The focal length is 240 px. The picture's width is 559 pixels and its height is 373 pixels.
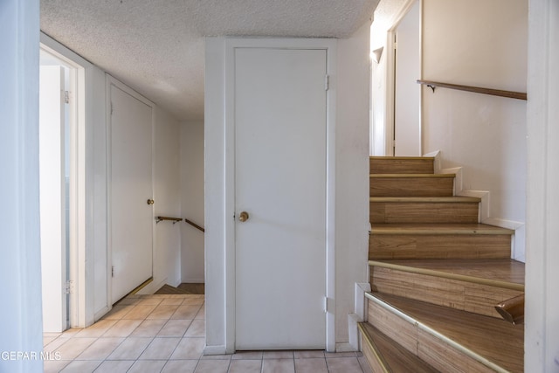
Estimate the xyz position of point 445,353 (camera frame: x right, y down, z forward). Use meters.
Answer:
(0.74, 0.75, 1.09)

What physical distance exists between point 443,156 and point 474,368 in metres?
1.84

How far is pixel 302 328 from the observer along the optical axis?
163cm

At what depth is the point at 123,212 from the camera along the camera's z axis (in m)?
2.42

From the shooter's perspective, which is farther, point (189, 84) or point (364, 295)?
point (189, 84)

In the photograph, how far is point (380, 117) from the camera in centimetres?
360

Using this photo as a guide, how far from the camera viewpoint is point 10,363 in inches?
18.4

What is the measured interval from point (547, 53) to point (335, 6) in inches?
45.4

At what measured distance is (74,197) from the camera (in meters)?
1.92

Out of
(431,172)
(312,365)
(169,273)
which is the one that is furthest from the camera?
(169,273)

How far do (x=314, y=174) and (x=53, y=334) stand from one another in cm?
229

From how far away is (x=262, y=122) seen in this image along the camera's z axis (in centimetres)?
164

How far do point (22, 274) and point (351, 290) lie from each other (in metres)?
1.62

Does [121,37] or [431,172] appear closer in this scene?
[121,37]

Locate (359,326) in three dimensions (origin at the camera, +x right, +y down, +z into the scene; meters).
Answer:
(0.51, 0.89, 1.55)

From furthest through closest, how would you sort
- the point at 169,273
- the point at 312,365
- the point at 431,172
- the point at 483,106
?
the point at 169,273
the point at 431,172
the point at 483,106
the point at 312,365

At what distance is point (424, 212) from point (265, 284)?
1309 mm

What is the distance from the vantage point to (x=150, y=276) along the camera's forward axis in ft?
9.62

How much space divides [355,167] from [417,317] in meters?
0.91

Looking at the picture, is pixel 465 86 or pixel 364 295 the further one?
pixel 465 86

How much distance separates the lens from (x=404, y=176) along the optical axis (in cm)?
207

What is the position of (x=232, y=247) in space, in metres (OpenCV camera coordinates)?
(-0.31, 0.41, 1.63)

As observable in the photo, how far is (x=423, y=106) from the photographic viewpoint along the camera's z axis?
8.51ft
